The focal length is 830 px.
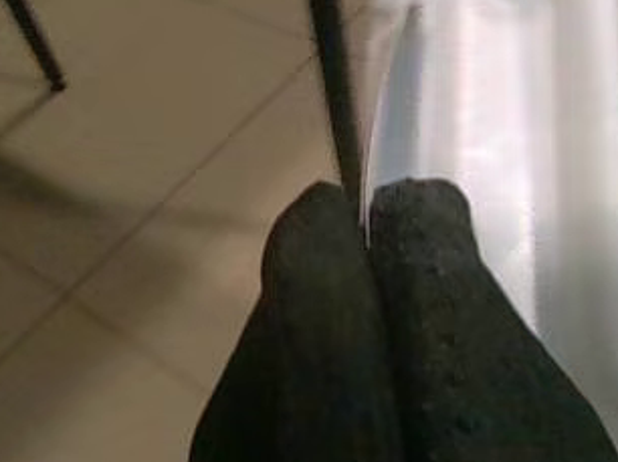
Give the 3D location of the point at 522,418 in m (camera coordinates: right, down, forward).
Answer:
(0.016, 0.014, 0.062)

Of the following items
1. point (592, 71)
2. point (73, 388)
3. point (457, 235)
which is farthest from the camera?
point (73, 388)

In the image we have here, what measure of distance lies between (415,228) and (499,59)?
0.047 metres

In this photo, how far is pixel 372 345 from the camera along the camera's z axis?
2.66 inches

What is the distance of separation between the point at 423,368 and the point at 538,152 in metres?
0.055

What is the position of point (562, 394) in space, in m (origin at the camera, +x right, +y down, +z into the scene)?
(0.020, 0.013, 0.066)

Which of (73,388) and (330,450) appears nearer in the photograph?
(330,450)

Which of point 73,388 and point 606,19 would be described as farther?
point 73,388

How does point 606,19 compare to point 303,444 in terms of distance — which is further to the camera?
point 606,19

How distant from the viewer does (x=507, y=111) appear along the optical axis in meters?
0.114

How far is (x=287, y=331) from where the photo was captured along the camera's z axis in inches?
2.67

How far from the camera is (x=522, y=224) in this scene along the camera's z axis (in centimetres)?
10.6

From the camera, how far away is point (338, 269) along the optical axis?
0.243 feet

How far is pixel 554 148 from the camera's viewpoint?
109 mm

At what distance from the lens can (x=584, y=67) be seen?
0.112 m

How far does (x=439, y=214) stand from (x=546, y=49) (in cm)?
4.8

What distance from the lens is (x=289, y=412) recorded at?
2.43 inches

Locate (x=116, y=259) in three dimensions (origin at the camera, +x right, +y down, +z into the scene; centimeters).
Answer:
(-23.6, 3.3, 101.1)

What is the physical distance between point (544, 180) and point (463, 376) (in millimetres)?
51

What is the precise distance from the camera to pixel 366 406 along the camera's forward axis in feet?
0.205

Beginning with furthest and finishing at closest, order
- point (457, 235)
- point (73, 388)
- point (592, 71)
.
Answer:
point (73, 388), point (592, 71), point (457, 235)

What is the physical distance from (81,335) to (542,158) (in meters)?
0.901
